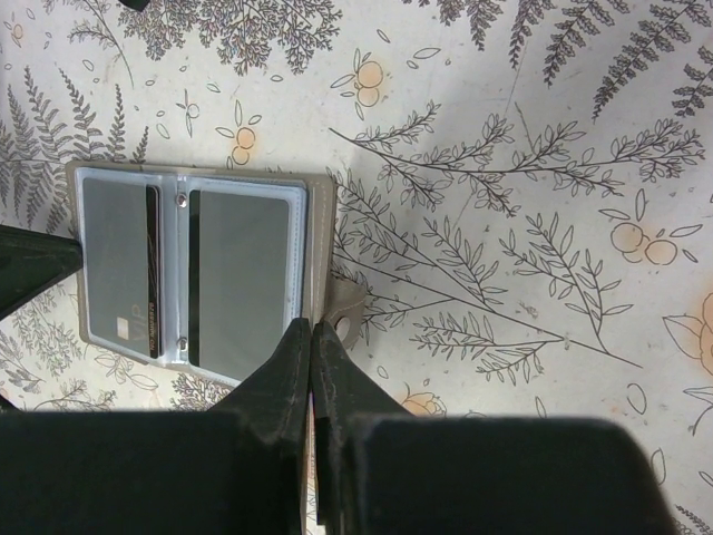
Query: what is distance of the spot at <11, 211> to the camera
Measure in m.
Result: 0.279 meters
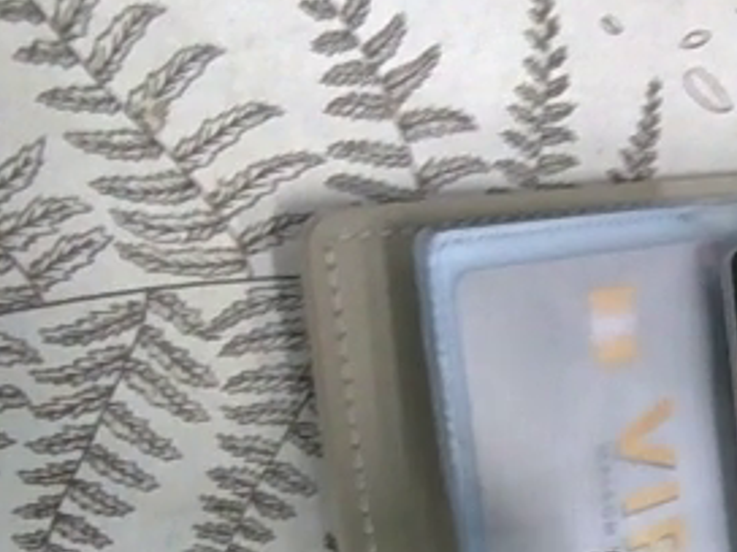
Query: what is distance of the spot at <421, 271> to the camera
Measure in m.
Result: 0.158 meters
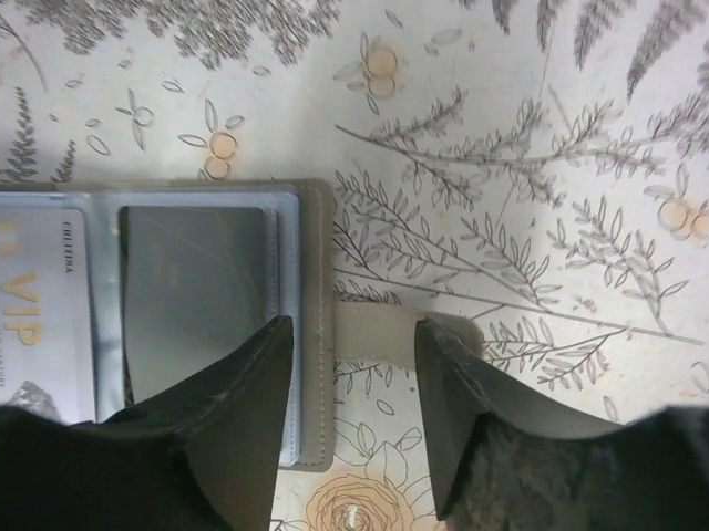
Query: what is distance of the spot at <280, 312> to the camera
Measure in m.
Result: 0.160 meters
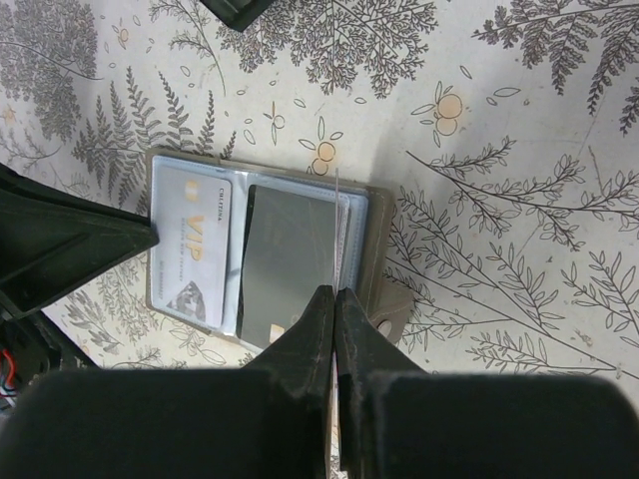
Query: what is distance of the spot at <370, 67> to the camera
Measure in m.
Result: 0.189 meters
